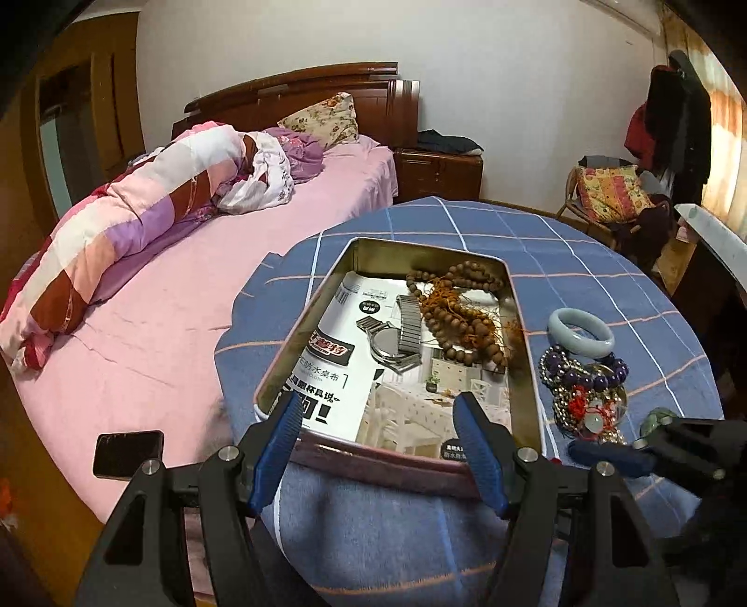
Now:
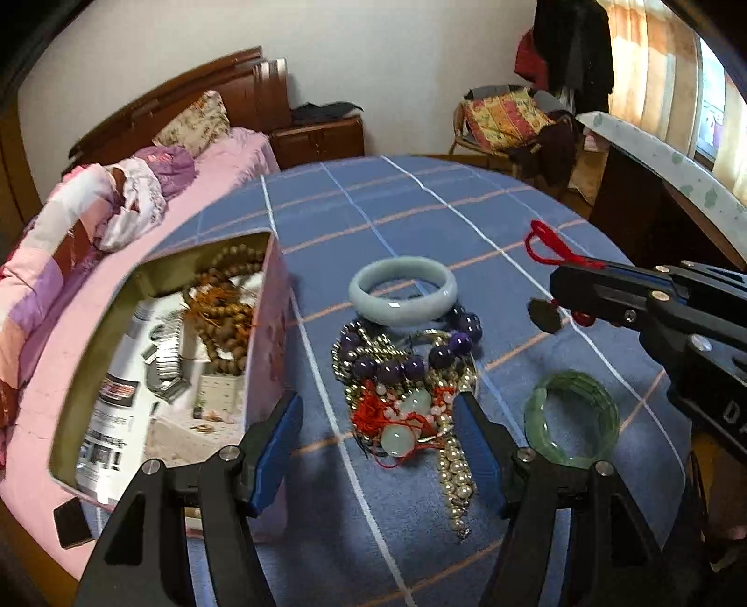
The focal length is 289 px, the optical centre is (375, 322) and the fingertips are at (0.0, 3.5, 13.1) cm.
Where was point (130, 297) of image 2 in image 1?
[344, 265]
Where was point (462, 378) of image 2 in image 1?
[618, 398]
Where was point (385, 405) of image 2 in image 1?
[585, 403]
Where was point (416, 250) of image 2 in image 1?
[577, 306]
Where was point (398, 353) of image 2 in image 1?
[586, 373]
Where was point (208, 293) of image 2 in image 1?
[449, 292]
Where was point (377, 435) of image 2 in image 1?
[582, 419]
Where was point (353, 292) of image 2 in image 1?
[555, 326]
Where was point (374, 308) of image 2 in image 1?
[571, 340]
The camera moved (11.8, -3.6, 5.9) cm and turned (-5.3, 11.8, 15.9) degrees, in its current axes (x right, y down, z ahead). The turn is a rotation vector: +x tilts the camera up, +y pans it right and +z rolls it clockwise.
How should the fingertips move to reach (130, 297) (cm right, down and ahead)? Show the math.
Same point in image 1: (344, 265)
Lens distortion: too large to triangulate
Estimated depth: about 18.3 cm
Right of the camera: about -21.4 cm
Down from the camera: about -2.2 cm
From the fingertips = (right, down, depth) - fingertips = (-21.4, -2.2, 18.3) - (0.0, 3.5, 13.1) = (-21.4, -5.7, 5.2) cm
Between the fingers? no
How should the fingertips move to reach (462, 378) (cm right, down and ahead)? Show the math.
Same point in image 1: (618, 398)
Lens distortion: too large to triangulate
Estimated depth: about 14.5 cm
Right of the camera: about 4.6 cm
Down from the camera: about 3.0 cm
From the fingertips = (right, down, depth) - fingertips = (4.6, 3.0, 14.5) - (0.0, 3.5, 13.1) = (4.6, -0.5, 1.4) cm
Between the fingers? maybe
